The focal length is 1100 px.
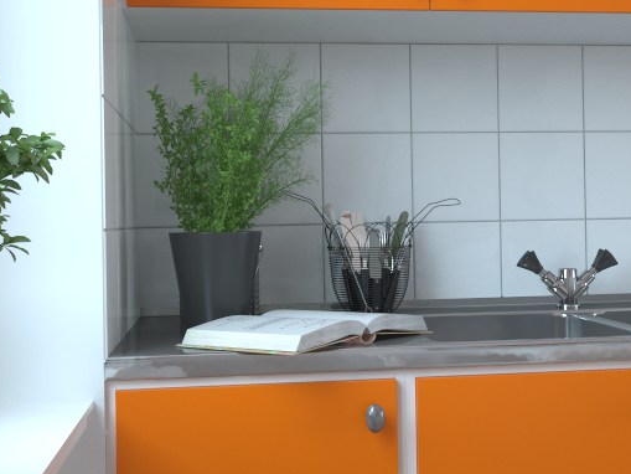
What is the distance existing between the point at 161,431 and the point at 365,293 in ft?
2.20

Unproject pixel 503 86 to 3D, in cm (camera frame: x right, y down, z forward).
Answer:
(40, -32, 228)

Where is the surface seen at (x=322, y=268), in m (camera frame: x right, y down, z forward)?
(0.02, 0.06, 2.26)

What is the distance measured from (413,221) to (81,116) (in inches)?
35.6

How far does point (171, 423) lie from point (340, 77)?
0.94 m

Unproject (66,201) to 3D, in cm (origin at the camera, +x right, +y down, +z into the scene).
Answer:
(-34, -5, 155)

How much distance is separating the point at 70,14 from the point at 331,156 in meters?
0.81

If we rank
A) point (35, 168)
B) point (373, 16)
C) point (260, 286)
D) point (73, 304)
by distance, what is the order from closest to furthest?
1. point (35, 168)
2. point (73, 304)
3. point (373, 16)
4. point (260, 286)

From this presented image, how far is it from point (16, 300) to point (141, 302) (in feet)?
2.24

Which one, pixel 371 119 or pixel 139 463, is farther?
pixel 371 119

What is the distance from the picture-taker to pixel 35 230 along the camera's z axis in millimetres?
1545

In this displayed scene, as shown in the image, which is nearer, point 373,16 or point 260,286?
point 373,16

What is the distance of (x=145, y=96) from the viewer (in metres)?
2.22

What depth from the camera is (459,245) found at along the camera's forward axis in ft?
7.48

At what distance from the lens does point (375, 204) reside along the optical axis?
226 centimetres

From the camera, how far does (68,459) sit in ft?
5.09

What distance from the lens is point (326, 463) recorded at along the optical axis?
158 centimetres

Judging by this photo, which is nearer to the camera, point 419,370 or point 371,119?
point 419,370

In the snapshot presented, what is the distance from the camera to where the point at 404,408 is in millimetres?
1605

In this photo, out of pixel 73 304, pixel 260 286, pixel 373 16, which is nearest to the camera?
pixel 73 304

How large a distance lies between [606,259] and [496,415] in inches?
27.1

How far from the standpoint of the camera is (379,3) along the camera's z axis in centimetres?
190

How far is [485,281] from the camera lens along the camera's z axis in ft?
7.50
